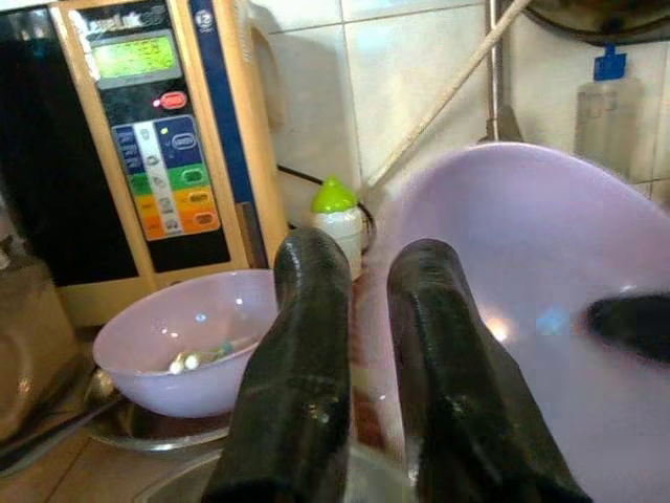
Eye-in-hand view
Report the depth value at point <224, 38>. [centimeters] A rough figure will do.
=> 32 centimeters
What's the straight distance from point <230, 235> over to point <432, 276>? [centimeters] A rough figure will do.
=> 31 centimeters
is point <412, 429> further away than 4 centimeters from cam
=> yes
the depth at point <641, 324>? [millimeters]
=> 162 millimeters
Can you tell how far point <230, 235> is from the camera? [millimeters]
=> 372 millimeters
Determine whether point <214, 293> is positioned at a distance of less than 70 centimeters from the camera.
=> yes
